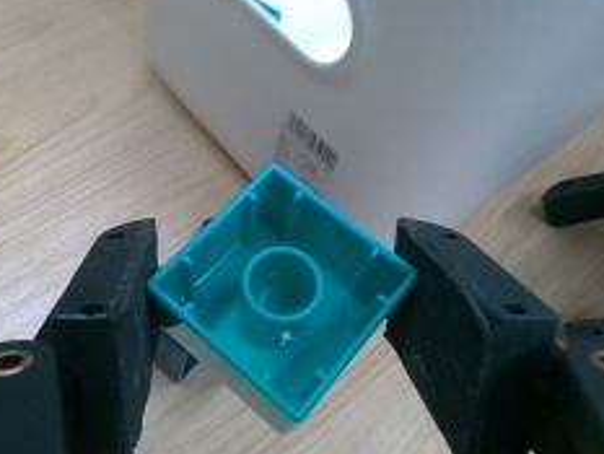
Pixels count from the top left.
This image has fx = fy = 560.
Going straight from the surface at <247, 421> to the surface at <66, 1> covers 23.8 cm.
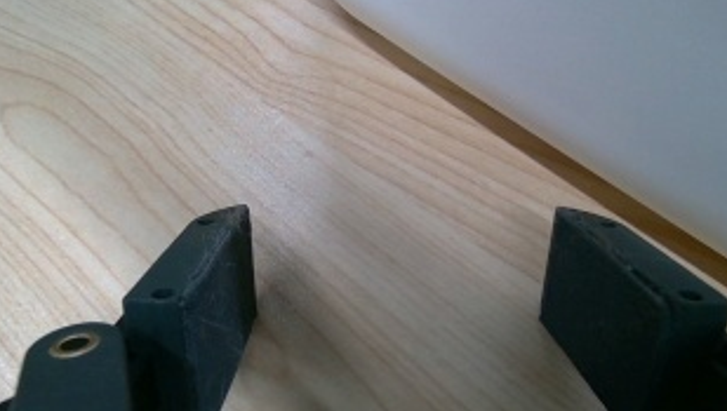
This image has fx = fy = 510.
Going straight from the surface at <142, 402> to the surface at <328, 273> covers 5.0 cm.
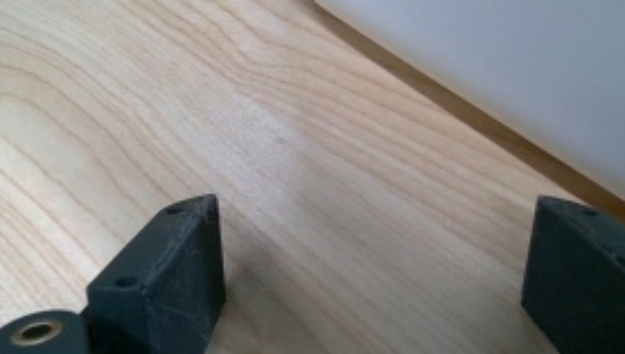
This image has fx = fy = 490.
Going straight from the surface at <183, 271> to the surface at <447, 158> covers 7.3 cm.
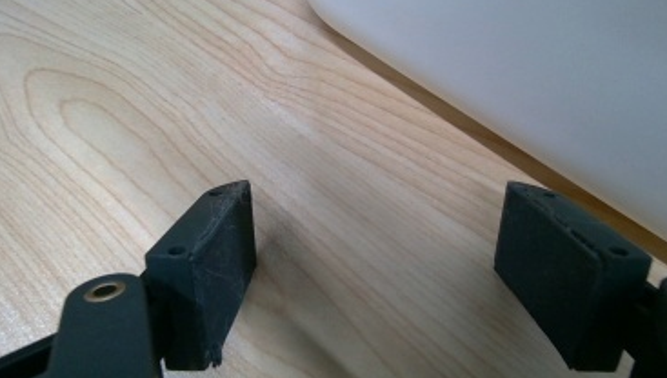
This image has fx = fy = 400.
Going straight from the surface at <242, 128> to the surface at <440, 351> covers 8.7 cm.
